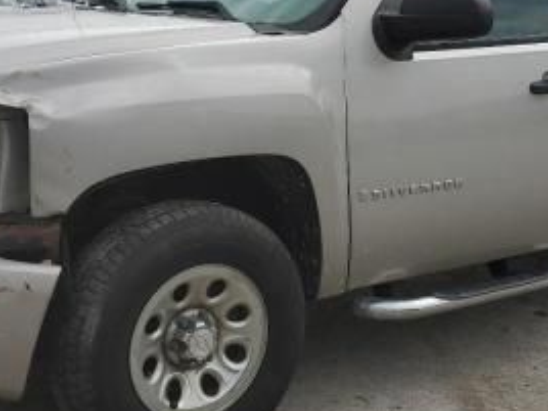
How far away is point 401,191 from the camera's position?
389cm

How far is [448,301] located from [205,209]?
42.3 inches

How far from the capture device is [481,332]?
16.3ft

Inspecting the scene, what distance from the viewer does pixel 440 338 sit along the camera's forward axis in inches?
192

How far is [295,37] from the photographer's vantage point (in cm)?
366

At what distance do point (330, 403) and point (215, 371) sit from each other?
0.71 meters

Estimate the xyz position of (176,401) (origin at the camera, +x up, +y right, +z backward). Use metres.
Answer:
(-0.62, -0.31, -3.55)

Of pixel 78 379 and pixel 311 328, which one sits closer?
pixel 78 379

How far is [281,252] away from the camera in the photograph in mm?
3603

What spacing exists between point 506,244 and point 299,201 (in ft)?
3.31

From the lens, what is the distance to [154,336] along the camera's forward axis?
345 centimetres

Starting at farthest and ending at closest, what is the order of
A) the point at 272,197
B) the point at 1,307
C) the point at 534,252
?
the point at 534,252 → the point at 272,197 → the point at 1,307

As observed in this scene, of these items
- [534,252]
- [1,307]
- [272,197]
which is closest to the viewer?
[1,307]

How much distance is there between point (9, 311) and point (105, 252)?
0.34 m

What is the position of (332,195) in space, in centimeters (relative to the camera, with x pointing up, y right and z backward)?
(3, 20, -374)

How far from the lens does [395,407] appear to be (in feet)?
13.5

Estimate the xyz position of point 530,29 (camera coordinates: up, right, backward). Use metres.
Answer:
(0.70, 1.01, -4.32)

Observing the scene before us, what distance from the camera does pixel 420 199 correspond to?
3946 millimetres

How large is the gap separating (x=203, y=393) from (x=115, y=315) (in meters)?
0.49

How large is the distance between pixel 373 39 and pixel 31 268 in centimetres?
141

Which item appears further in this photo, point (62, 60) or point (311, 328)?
point (311, 328)

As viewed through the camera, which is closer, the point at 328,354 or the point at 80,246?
the point at 80,246

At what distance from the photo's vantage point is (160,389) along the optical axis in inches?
137
